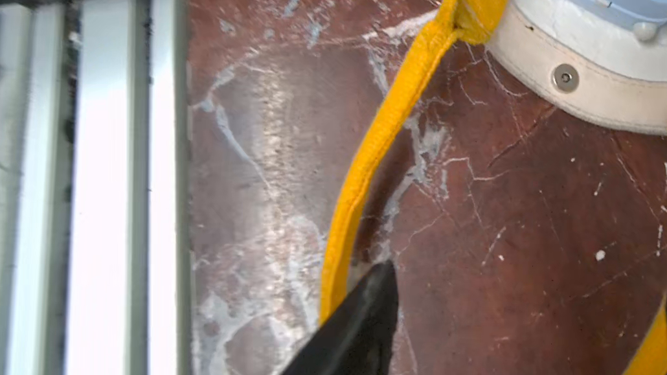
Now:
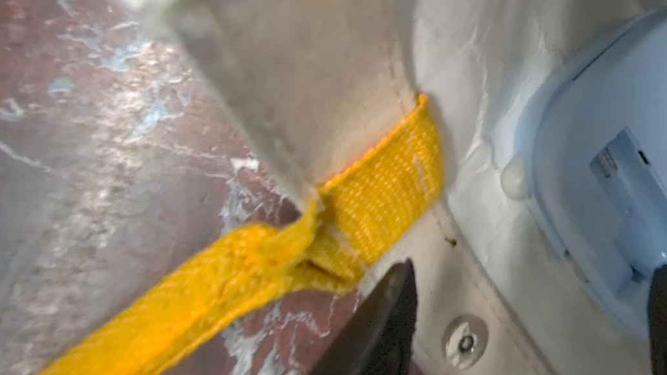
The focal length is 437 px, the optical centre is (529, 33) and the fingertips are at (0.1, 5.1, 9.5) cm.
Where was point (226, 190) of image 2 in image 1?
[366, 51]
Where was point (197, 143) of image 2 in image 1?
[342, 34]
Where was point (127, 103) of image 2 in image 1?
[301, 29]
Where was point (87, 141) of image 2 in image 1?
[292, 52]
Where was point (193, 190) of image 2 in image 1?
[351, 57]
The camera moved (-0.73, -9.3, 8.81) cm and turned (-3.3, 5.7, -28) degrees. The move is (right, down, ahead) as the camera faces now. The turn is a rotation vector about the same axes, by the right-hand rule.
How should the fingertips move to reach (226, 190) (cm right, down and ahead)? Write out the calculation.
Same point in image 1: (366, 51)
Lens distortion: small
Without the rotation = (366, 51) rotated by (3.3, -5.7, 28) degrees = (333, -66)
Parallax in y = -66 - 190 = -256 px
Pixels from centre = -66 - 33 = -99 px
Depth = (focal length × move down - pixels from centre × move ahead) / parallax = (437 × (-9.3) - (-99) × 8.81) / (-256) = (-4064.1 - (-872.19)) / (-256) = -3191.91 / (-256) = 12.5 cm
Right of the camera ≈ -8.7 cm
Down from the camera ≈ 4.2 cm
From the fingertips = (right, down, depth) - fingertips = (-8.7, 4.2, 12.5) - (0.1, 5.1, 9.5) = (-8.8, -0.9, 3.0) cm
Between the fingers? no
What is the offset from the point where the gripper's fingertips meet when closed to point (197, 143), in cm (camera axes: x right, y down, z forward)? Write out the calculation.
Same point in image 1: (342, 34)
Lens distortion: small
Without the rotation = (342, 34) rotated by (3.3, -5.7, 28) degrees = (317, -94)
Parallax in y = -94 - 143 = -237 px
Pixels from centre = -94 - 33 = -127 px
Depth = (focal length × move down - pixels from centre × move ahead) / parallax = (437 × (-9.3) - (-127) × 8.81) / (-237) = (-4064.1 - (-1118.87)) / (-237) = -2945.23 / (-237) = 12.4 cm
Right of the camera ≈ -9.4 cm
Down from the camera ≈ 2.9 cm
From the fingertips = (right, down, depth) - fingertips = (-9.4, 2.9, 12.4) - (0.1, 5.1, 9.5) = (-9.5, -2.2, 2.9) cm
Between the fingers? no
